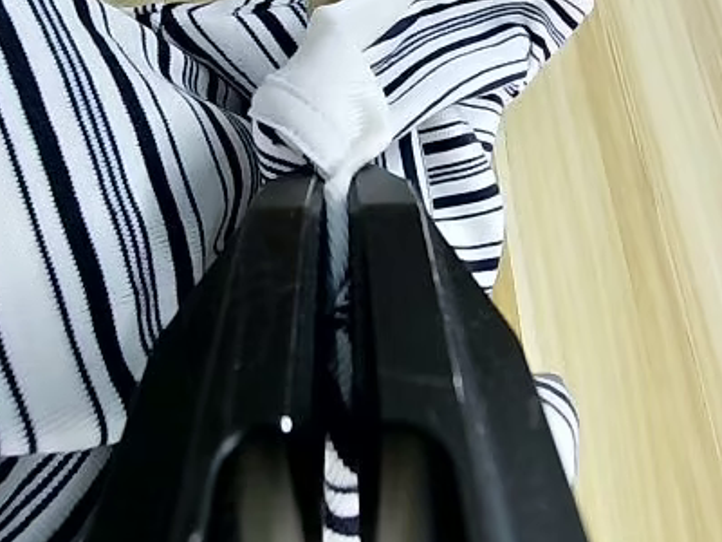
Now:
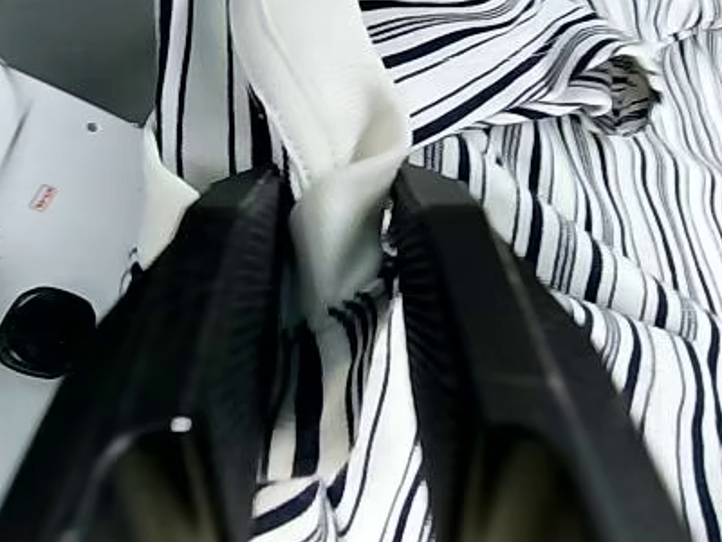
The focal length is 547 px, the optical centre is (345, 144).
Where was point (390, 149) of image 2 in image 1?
moved
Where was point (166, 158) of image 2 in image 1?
moved
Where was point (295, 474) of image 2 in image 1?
moved
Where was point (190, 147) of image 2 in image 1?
moved
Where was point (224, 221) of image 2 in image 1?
on the gripper
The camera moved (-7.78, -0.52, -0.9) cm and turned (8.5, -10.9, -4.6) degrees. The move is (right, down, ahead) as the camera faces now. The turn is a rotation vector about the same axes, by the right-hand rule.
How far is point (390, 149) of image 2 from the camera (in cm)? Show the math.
Match in image 1: it moved, so can't triangulate
Depth by eye ≈ 9.5 cm
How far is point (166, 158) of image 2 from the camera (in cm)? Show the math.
Match in image 1: it moved, so can't triangulate
Depth by eye ≈ 10.3 cm
